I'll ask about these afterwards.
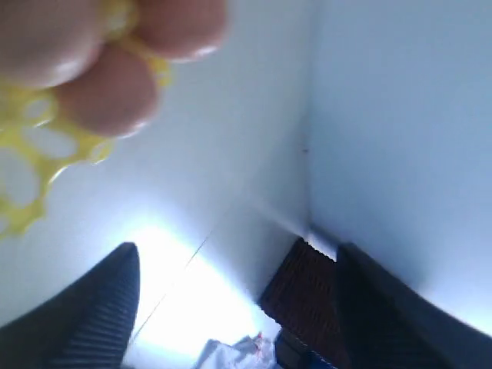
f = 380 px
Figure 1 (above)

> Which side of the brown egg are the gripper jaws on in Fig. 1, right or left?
right
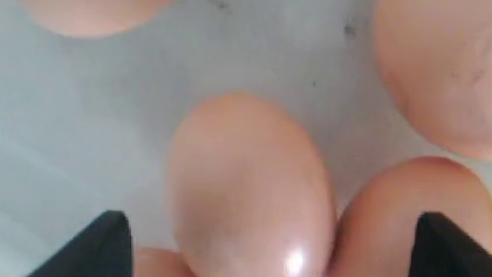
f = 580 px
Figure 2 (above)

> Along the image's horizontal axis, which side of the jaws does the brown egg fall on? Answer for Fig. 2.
right
